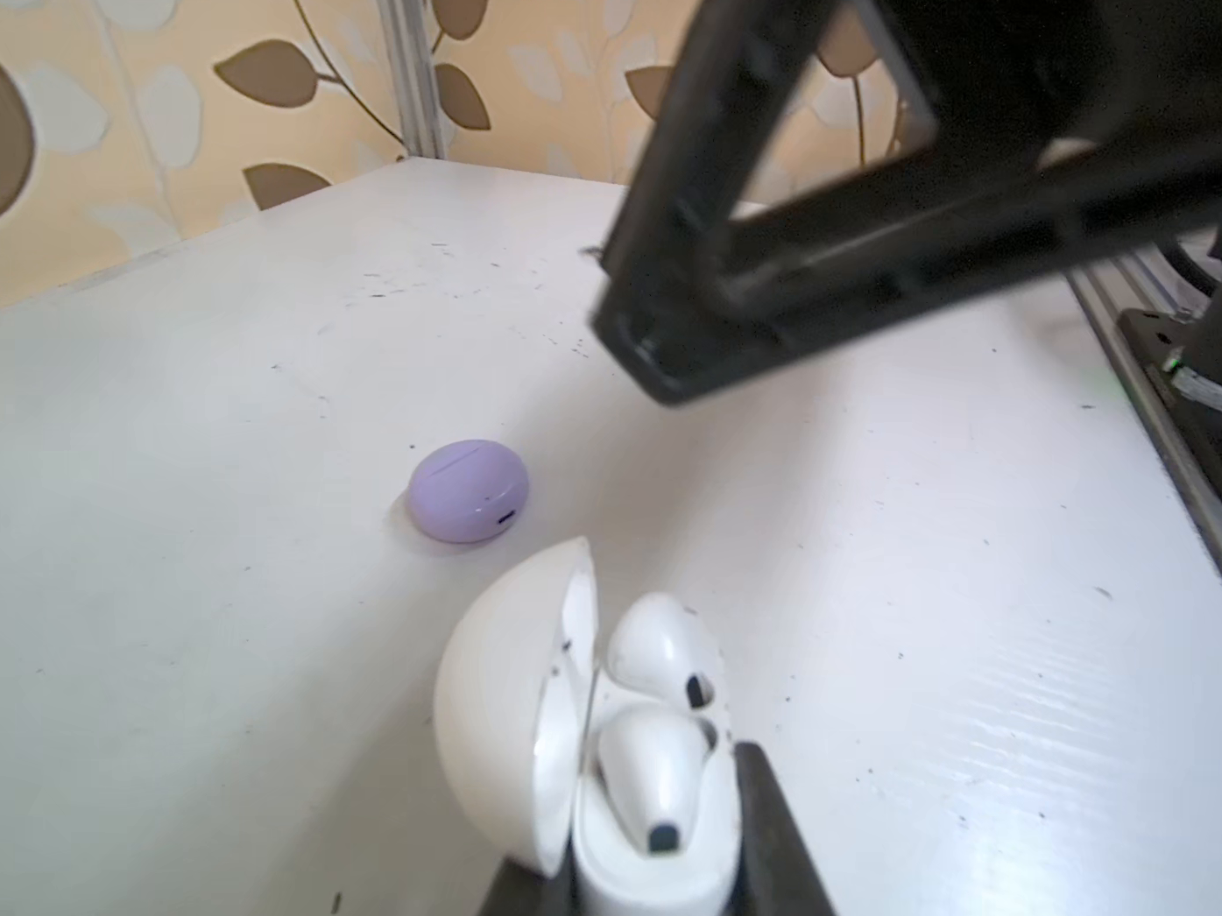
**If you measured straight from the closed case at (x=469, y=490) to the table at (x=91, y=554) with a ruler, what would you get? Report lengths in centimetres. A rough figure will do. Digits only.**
15

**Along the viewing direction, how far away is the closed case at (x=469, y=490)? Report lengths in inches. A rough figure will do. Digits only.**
9

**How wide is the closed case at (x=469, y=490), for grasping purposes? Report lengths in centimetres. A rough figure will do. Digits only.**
5

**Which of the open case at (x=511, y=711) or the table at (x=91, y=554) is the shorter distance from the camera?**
open case

